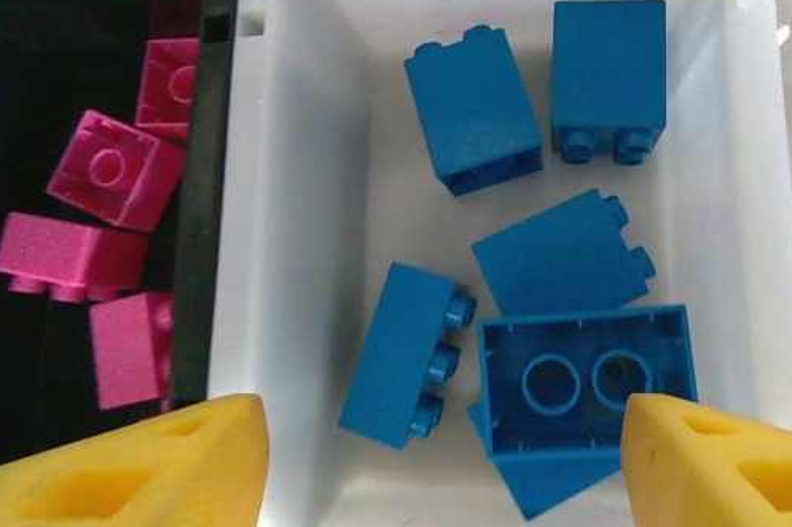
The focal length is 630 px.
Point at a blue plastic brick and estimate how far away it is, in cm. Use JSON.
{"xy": [478, 123], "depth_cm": 18.0}
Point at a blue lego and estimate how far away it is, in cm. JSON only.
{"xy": [609, 51], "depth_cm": 17.8}
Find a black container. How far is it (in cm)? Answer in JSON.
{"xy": [47, 11], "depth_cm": 19.5}
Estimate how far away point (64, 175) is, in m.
0.212
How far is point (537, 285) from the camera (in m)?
0.169
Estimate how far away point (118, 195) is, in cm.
21.2
